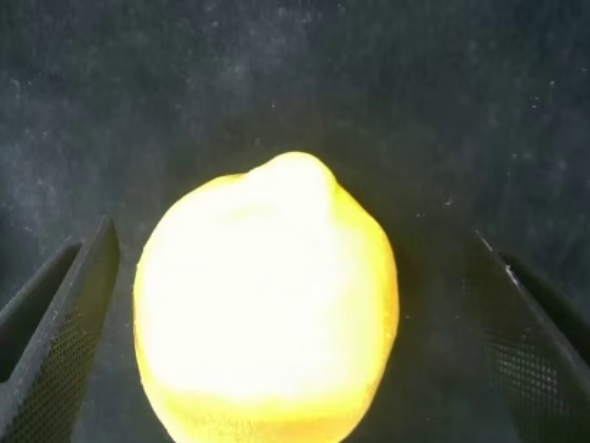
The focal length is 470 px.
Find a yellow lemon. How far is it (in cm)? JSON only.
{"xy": [265, 281], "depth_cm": 9.2}
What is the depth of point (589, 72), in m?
0.11
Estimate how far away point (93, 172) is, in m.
0.14
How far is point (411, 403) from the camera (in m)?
0.16
